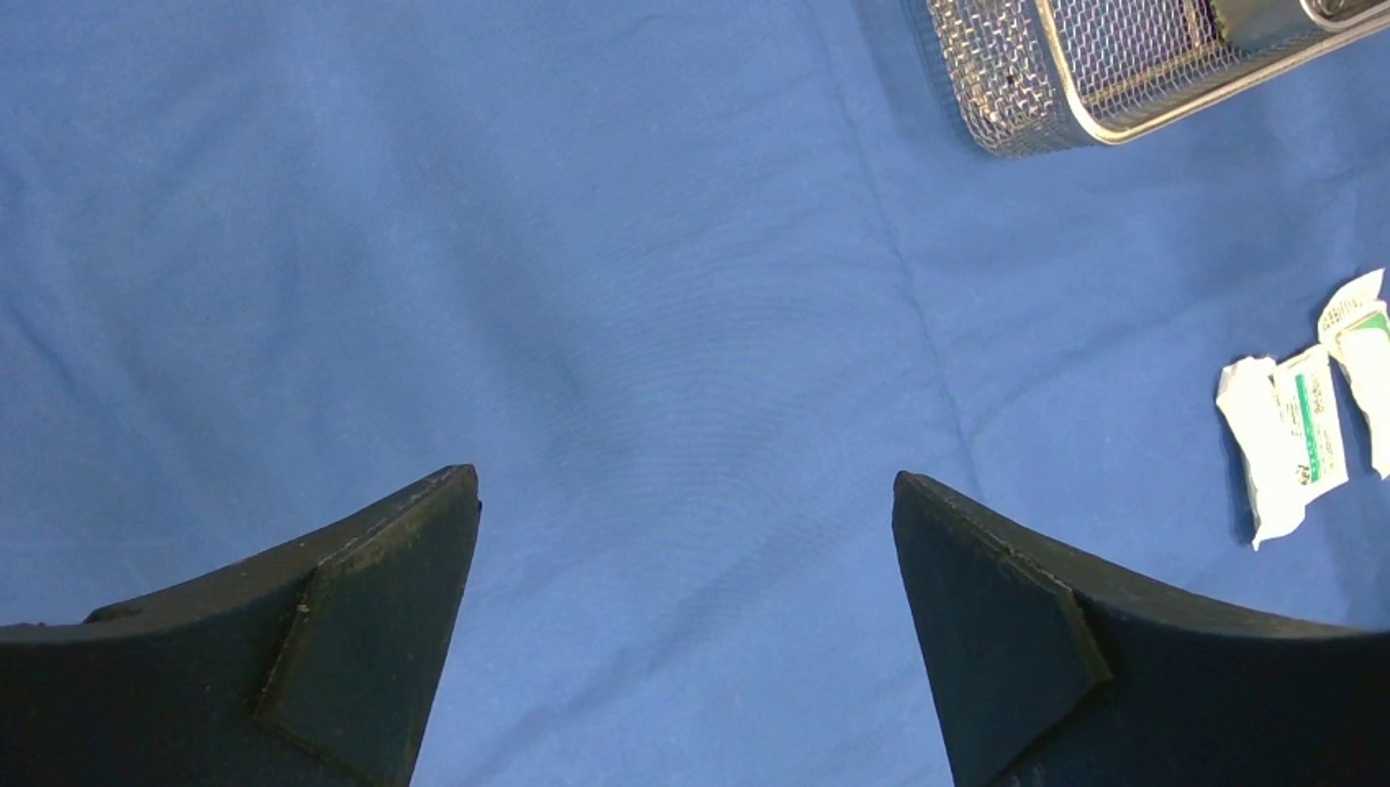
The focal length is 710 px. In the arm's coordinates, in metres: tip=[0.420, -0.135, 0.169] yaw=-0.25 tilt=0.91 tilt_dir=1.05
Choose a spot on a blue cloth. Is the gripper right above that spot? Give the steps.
Blue cloth: pixel (610, 250)
Where the gripper would land: (572, 440)
Error right in the image ≈ 0.015 m
Error up in the image ≈ 0.077 m
Image right, in the arm's axes = (cos(yaw), sin(yaw)) = (cos(-0.25), sin(-0.25)) = (0.969, -0.247)
Image up, in the arm's axes = (-sin(yaw), cos(yaw)) = (0.247, 0.969)
Move = error right × image right + error up × image up = 0.015 × (0.969, -0.247) + 0.077 × (0.247, 0.969) = (0.034, 0.071) m
New position = tip + move = (0.420, -0.135) + (0.034, 0.071) = (0.454, -0.064) m
Distance to move = √(0.034² + 0.071²) = 0.079 m
Lined up (within 0.02 m)? 0.079 ≥ 0.02, so no
